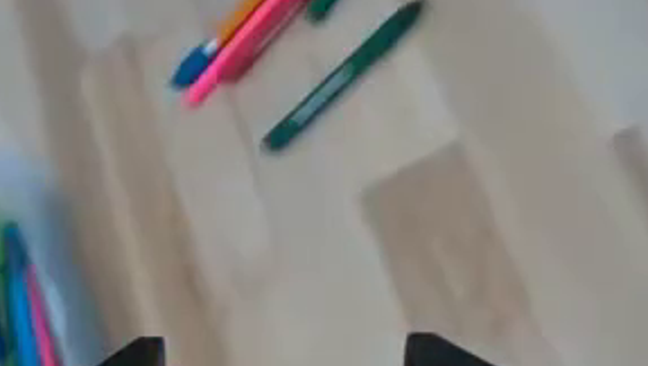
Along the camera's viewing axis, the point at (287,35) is 33.2 cm out.
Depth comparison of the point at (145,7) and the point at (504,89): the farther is the point at (145,7).
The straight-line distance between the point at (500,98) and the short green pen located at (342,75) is 6.5 cm.
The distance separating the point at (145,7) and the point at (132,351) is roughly 31.8 cm.
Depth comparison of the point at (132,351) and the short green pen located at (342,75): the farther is the short green pen located at (342,75).
